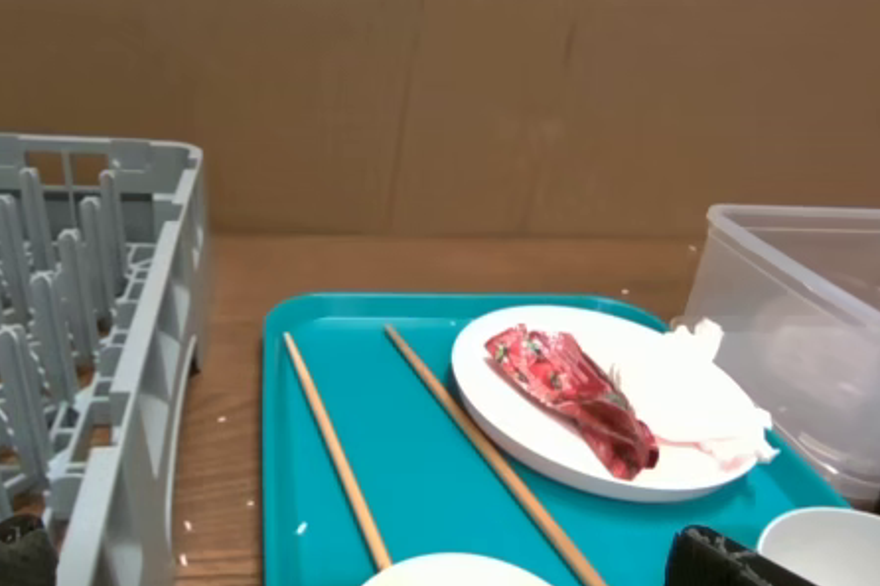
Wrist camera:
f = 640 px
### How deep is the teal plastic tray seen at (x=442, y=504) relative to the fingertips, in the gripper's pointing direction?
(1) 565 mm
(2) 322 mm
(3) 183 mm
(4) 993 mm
3

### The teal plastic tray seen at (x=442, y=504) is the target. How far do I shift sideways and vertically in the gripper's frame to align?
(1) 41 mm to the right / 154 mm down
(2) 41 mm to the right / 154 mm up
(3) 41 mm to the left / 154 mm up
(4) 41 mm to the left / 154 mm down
1

